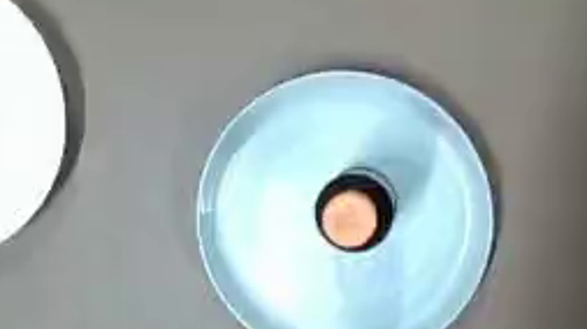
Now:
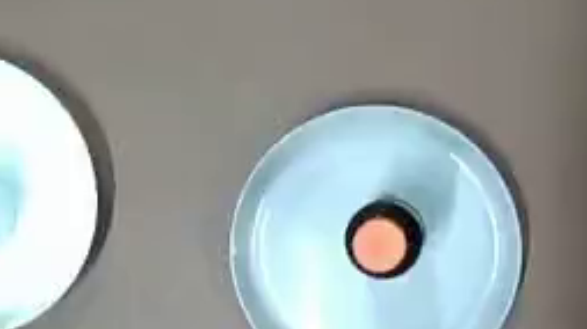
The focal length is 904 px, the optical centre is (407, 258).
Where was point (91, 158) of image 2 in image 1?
[62, 90]
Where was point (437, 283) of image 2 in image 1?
[403, 262]
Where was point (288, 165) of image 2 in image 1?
[266, 122]
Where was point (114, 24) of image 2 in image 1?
out of view
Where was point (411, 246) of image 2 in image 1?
[382, 223]
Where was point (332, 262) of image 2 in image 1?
[300, 230]
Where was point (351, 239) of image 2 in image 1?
[321, 210]
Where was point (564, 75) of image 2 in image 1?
[557, 64]
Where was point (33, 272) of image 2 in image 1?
out of view
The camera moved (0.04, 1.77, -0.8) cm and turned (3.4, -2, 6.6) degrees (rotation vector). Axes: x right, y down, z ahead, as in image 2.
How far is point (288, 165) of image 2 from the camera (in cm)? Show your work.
Same point in image 1: (266, 122)
Lens distortion: small
Without the rotation = (266, 122) rotated by (-3.4, 2, -6.6) degrees = (287, 192)
Parallax in y = 192 - 165 = 27 px
Pixels from centre = 192 - 258 = -66 px
Depth = (focal length * move down - pixels from centre * move ahead) / parallax = (904 * 1.77 - (-66) * (-0.8)) / 27 = (1600.08 - 52.8) / 27 = 1547.28 / 27 = 57.3 cm
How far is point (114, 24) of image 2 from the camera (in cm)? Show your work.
Same point in image 1: out of view, so can't triangulate
Estimated depth: about 57.7 cm
